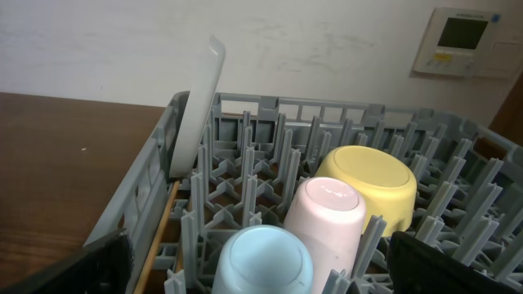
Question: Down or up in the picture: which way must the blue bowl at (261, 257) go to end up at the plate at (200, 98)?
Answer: Up.

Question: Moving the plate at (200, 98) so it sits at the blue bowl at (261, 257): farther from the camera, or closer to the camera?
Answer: Closer.

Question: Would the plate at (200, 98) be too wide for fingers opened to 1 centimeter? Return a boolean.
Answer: True

